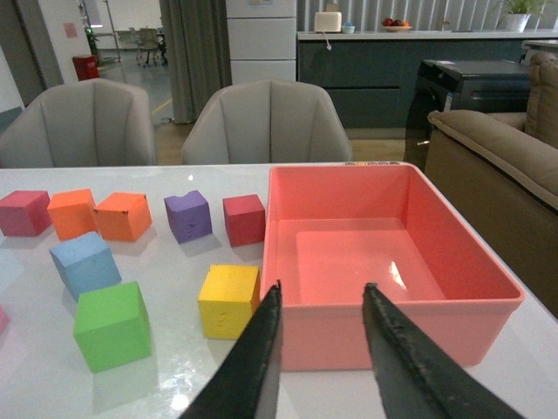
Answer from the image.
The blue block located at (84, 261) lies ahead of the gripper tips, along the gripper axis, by 27.6 centimeters.
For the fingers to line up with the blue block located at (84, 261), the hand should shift 26.0 centimeters left.
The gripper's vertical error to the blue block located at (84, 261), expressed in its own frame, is 20.5 centimeters down.
